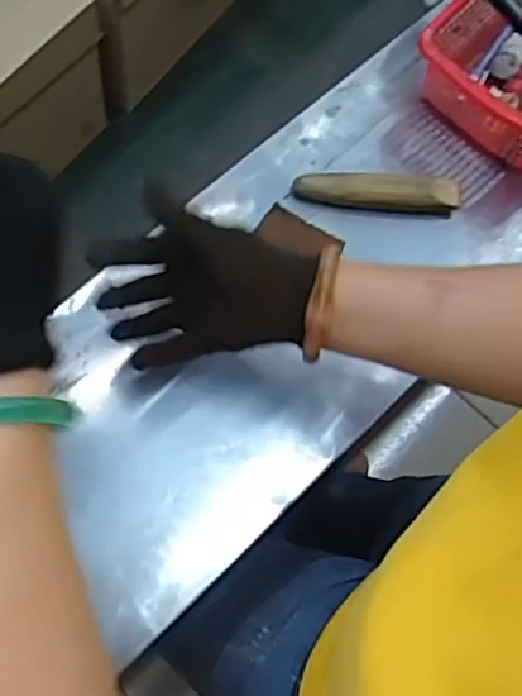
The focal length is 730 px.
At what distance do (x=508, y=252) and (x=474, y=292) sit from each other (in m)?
0.22

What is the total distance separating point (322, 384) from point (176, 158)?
0.24 metres

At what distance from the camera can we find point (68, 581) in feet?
0.96

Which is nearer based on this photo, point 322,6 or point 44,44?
point 44,44

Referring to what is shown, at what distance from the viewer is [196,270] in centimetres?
46.8

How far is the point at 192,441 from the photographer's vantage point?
53.6cm

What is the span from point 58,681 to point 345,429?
0.32 meters

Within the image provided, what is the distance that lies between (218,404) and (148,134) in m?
0.26

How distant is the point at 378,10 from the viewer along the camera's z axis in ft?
2.25

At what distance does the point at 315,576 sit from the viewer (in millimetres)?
573

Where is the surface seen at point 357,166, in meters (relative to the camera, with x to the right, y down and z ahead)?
(0.078, -0.151, 0.633)

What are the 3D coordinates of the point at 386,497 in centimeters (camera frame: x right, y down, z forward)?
(12.8, 15.7, 76.3)

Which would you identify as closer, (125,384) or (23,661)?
(23,661)

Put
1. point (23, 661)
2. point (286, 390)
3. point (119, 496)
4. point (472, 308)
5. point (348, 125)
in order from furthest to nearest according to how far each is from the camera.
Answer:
point (348, 125), point (286, 390), point (119, 496), point (472, 308), point (23, 661)

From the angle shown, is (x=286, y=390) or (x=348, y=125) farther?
(x=348, y=125)

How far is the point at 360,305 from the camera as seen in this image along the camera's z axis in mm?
443

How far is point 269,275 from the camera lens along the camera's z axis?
0.46m

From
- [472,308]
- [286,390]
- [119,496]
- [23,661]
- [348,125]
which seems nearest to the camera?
[23,661]

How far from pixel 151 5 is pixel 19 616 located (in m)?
0.49

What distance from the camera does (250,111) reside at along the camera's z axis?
67.9cm

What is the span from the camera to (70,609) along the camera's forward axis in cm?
28.7

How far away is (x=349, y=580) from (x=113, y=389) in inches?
9.35

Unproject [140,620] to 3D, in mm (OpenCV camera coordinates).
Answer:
(-81, 185, 474)
